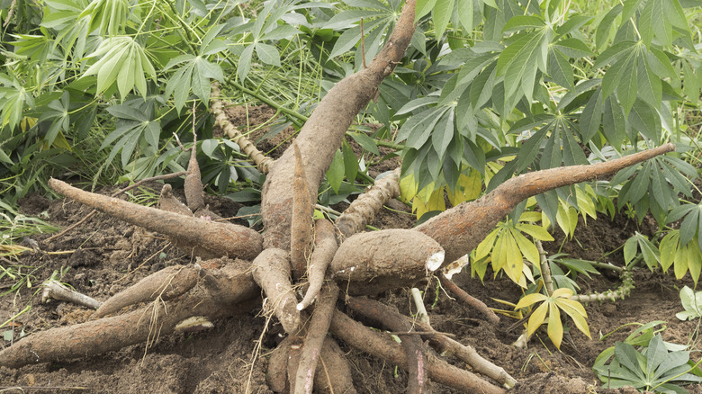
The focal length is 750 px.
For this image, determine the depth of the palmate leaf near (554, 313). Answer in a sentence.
It's roughly 1.47 m from the lens.
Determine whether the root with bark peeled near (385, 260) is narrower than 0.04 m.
No
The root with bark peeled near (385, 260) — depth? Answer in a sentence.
Its depth is about 1.12 m.
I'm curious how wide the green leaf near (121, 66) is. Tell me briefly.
Probably around 0.13 m.
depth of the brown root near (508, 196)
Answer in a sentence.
I'd say 1.14 m.
